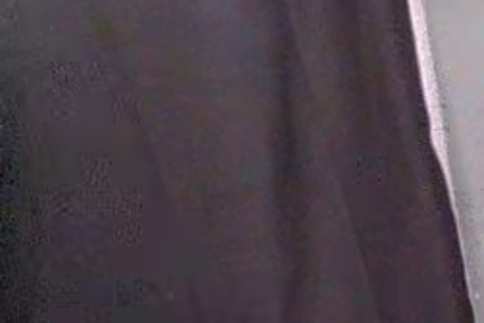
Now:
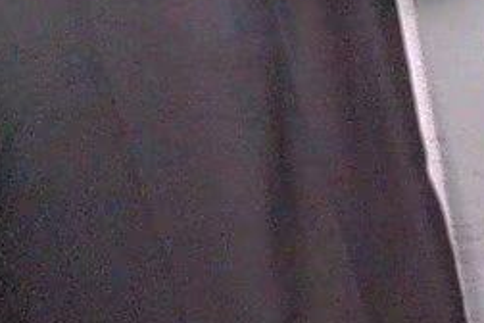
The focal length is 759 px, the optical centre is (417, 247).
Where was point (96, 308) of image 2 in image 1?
[105, 270]
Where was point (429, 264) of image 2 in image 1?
[431, 231]
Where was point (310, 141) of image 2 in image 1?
[314, 107]
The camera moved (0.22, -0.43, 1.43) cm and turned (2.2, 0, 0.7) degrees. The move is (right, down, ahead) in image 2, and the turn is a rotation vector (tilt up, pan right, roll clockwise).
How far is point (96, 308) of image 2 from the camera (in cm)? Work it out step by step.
In image 1: (105, 270)
Lens distortion: small
Without the rotation = (105, 270) rotated by (-2.2, 0, -0.7) degrees = (105, 303)
Disparity in x = 105 − 96 = 9 px, too small to triangulate
Depth by eye ≈ 76.9 cm
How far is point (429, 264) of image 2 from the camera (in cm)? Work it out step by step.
In image 1: (431, 231)
Lens distortion: small
Without the rotation = (431, 231) rotated by (-2.2, 0, -0.7) degrees = (431, 260)
Disparity in y = 260 − 264 = -4 px, too small to triangulate
Depth by eye ≈ 86.5 cm
